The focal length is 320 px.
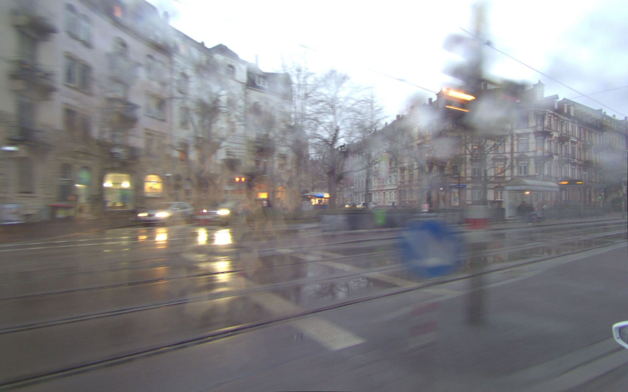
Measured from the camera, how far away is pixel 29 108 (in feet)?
63.4

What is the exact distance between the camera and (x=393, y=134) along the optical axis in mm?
28792

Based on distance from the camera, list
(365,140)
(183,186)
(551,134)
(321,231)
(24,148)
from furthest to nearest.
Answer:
(551,134), (183,186), (365,140), (24,148), (321,231)

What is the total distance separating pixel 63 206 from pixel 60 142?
4.26 metres

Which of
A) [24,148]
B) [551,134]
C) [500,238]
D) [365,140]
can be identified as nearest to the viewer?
[500,238]

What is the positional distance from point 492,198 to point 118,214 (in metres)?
28.7

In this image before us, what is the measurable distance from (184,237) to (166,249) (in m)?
0.58

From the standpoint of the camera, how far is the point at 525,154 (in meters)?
50.0

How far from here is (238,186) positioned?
9938 mm

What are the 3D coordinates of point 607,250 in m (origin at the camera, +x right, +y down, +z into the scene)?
(7.62, 1.31, 8.44)

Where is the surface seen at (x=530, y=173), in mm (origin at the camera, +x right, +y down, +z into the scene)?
(33023, -3681, 49755)

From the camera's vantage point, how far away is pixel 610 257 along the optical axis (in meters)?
7.39

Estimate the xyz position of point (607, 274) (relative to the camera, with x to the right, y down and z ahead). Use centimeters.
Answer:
(535, 135, 592)

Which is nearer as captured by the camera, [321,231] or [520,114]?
[520,114]

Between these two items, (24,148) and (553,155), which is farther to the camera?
(553,155)

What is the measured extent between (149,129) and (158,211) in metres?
13.2

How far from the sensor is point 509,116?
132 inches

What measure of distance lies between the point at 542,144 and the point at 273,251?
55281mm

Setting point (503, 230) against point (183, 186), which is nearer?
point (503, 230)

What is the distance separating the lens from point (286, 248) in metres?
9.45

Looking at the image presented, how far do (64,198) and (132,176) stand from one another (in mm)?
6034

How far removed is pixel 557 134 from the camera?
52.8 m

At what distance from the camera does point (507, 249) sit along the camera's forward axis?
2.94 meters
